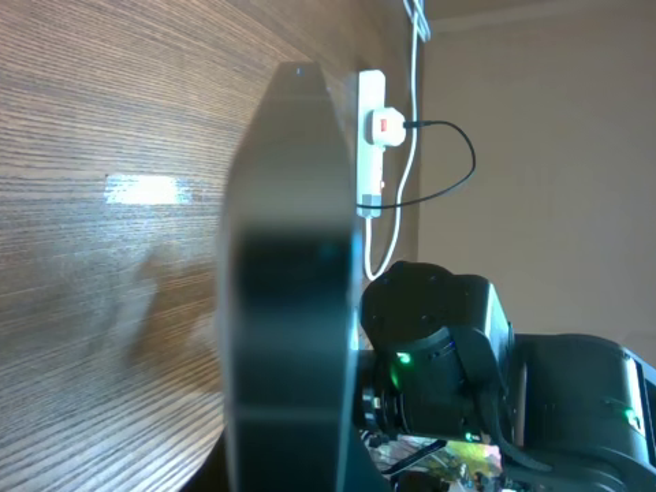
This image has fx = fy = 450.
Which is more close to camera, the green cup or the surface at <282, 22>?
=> Not in this picture
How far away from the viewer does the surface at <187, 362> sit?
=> ~33 cm
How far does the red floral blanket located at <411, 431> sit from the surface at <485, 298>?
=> Not visible
